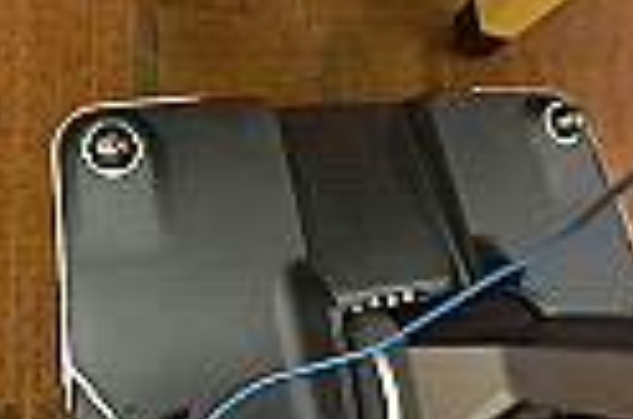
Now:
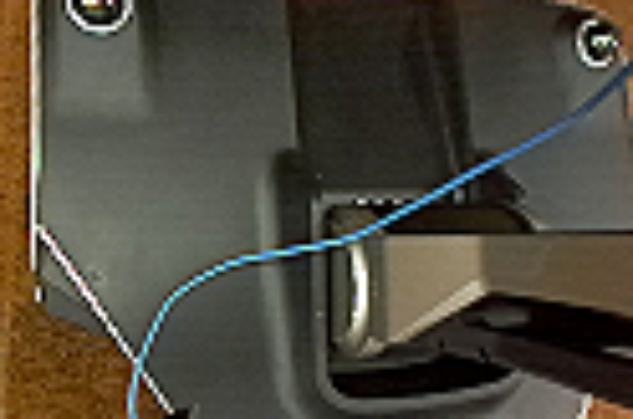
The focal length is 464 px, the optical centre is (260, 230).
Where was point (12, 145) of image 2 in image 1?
[26, 245]
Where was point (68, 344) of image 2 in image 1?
out of view
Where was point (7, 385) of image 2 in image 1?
out of view
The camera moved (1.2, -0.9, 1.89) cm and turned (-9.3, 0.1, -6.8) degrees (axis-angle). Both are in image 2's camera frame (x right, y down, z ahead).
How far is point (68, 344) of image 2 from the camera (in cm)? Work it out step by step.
In image 1: out of view, so can't triangulate
Depth ≈ 66.2 cm
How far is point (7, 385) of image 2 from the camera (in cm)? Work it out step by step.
In image 1: out of view, so can't triangulate
Depth ≈ 64.7 cm
